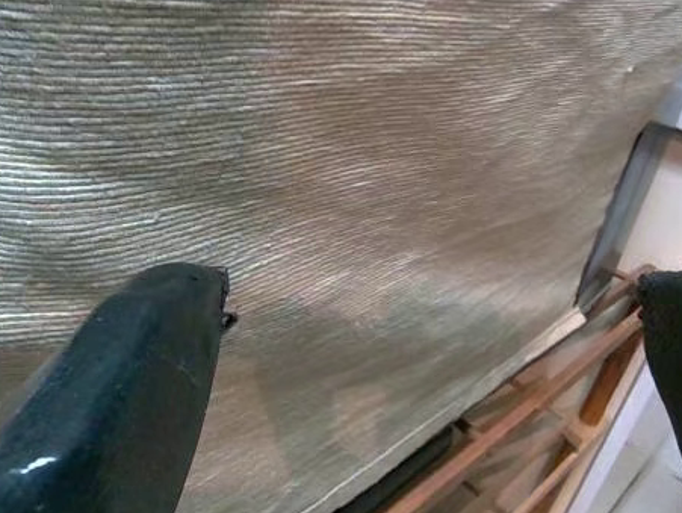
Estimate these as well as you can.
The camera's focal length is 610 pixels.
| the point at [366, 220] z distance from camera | 7.3 inches. |
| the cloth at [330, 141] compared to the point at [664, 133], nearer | The cloth at [330, 141]. |
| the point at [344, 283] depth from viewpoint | 7.5 inches. |
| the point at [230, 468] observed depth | 8.2 inches. |
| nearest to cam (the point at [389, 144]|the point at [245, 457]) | The point at [389, 144]. |
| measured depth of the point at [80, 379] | 2.6 inches. |
